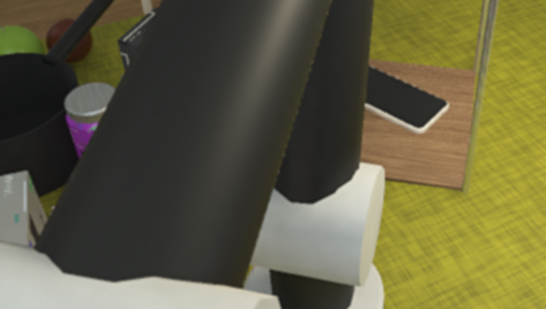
Does the camera see the point at x=471, y=107 at a greater distance than the point at x=364, y=11? True or false?
True
Length of the straight line joining the pot near x=13, y=109 and the phone near x=402, y=101?
20 inches
Taking depth into account, what's the distance between the point at x=156, y=305 and the point at x=257, y=226?
3 inches
Which of the two, the phone near x=402, y=101 or the point at x=257, y=226, is further from the camera?
The phone near x=402, y=101
